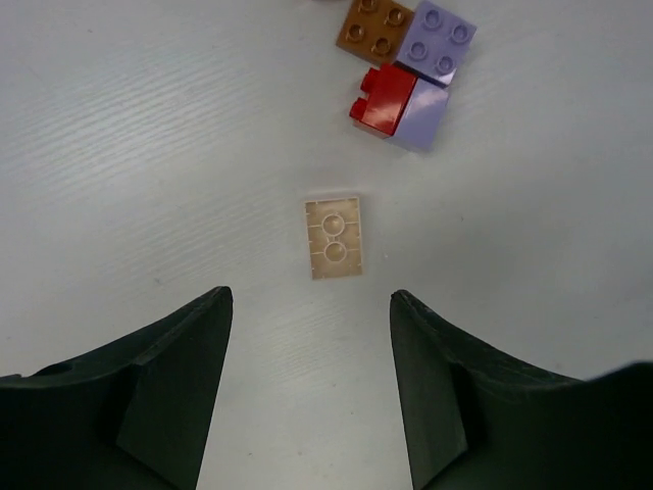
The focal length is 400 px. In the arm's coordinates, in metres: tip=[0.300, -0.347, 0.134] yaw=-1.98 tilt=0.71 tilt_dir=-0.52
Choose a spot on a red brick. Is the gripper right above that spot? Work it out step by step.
Red brick: pixel (383, 99)
Spot straight below the gripper: (297, 249)
Gap right in the picture ≈ 0.043 m
Gap up in the picture ≈ 0.084 m
Picture right, in the arm's axes = (cos(yaw), sin(yaw)) = (cos(-1.98), sin(-1.98)) = (-0.398, -0.917)
Picture up, in the arm's axes = (-sin(yaw), cos(yaw)) = (0.917, -0.398)
Move = gap right × picture right + gap up × picture up = 0.043 × (-0.398, -0.917) + 0.084 × (0.917, -0.398) = (0.060, -0.073) m
Goal = tip + move = (0.300, -0.347) + (0.060, -0.073) = (0.360, -0.420) m
Length of the move = √(0.060² + (-0.073)²) = 0.094 m
Lined up (within 0.02 m)? 0.094 ≥ 0.02, so no
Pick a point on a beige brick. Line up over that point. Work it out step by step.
Beige brick: pixel (335, 236)
Spot straight below the gripper: (297, 249)
Gap right in the picture ≈ 0.020 m
Gap up in the picture ≈ 0.011 m
Picture right, in the arm's axes = (cos(yaw), sin(yaw)) = (cos(-1.98), sin(-1.98)) = (-0.398, -0.917)
Picture up, in the arm's axes = (-sin(yaw), cos(yaw)) = (0.917, -0.398)
Move = gap right × picture right + gap up × picture up = 0.020 × (-0.398, -0.917) + 0.011 × (0.917, -0.398) = (0.002, -0.023) m
Goal = tip + move = (0.300, -0.347) + (0.002, -0.023) = (0.302, -0.370) m
Length of the move = √(0.002² + (-0.023)²) = 0.023 m
Lined up already (within 0.02 m)? 0.023 ≥ 0.02, so no
